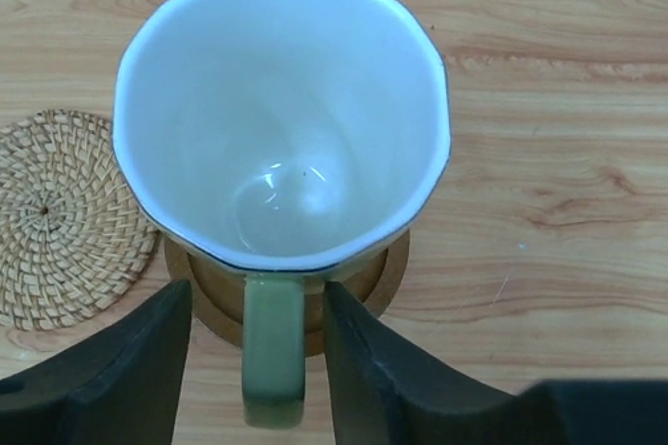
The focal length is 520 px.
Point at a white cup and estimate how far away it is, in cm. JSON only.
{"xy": [283, 113], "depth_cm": 15.5}
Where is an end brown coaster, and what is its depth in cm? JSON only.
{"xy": [218, 290], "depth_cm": 22.6}
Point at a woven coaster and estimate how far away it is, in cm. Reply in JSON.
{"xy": [47, 237], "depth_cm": 24.0}
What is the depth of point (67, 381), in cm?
7.6
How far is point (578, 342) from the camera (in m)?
0.225
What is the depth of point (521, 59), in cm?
25.9
